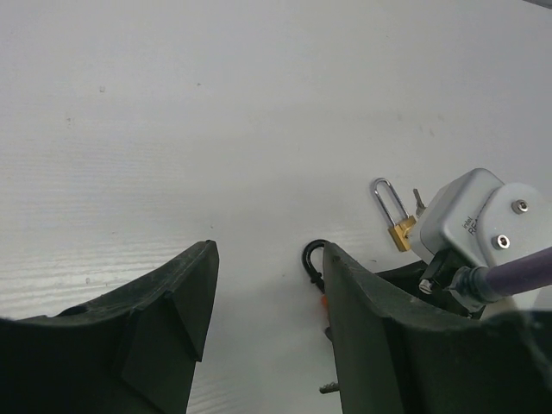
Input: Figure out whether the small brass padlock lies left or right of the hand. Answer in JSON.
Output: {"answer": "right"}
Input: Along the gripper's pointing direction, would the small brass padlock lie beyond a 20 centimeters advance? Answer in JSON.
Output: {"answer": false}
